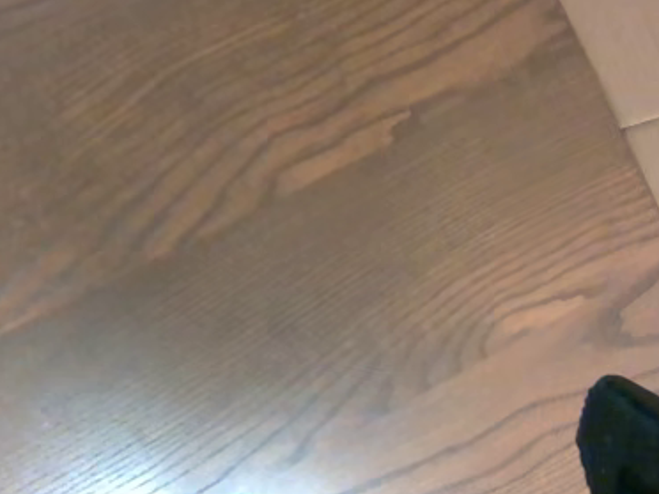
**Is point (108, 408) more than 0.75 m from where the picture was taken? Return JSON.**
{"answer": false}

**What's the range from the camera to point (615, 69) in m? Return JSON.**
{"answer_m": 0.467}

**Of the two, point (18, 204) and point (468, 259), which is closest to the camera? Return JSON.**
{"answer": "point (18, 204)"}

